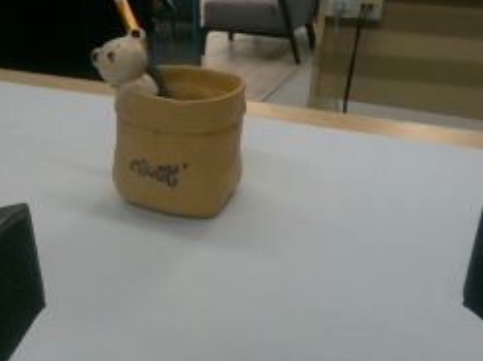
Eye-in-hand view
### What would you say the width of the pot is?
74 mm.

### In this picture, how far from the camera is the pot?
241 mm.

